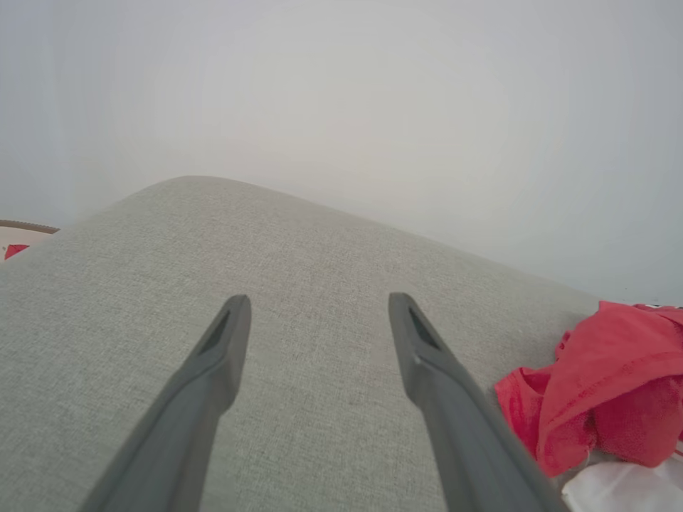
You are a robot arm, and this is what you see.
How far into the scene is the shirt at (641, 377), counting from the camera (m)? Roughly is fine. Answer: It's roughly 0.19 m from the lens.
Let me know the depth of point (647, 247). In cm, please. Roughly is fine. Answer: It's roughly 62 cm from the lens.
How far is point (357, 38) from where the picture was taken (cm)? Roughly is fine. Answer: Its depth is about 51 cm.
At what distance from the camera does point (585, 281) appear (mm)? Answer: The depth is 670 mm.
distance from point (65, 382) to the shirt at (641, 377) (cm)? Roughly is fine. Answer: Looks like 33 cm.
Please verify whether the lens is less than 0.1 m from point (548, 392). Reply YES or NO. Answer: NO
